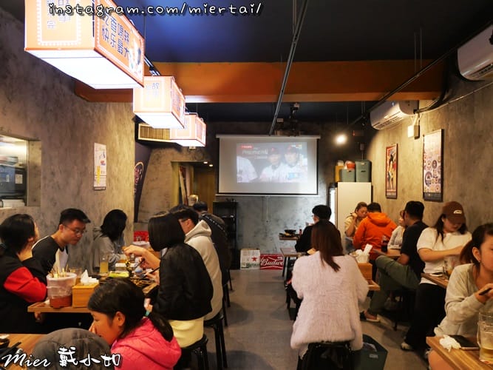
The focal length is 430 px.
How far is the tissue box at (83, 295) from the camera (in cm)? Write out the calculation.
Edge pixels: (72, 289), (95, 288)
Real size ≈ 12.7 cm
Apparent size = √((95 - 72)² + (289 - 288)²) = 23 px
Distance from the camera = focal length × real size / apparent size = 430 × 12.7 / 23 = 237.4 cm
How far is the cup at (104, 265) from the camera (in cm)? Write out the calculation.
Edge pixels: (104, 254), (104, 274)
Real size ≈ 14.3 cm
Apparent size = 274 - 254 = 20 px
Distance from the camera = focal length × real size / apparent size = 430 × 14.3 / 20 = 307.4 cm
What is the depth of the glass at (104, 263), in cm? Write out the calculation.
Edge pixels: (104, 254), (104, 274)
Real size ≈ 14.3 cm
Apparent size = 274 - 254 = 20 px
Distance from the camera = focal length × real size / apparent size = 430 × 14.3 / 20 = 307.4 cm
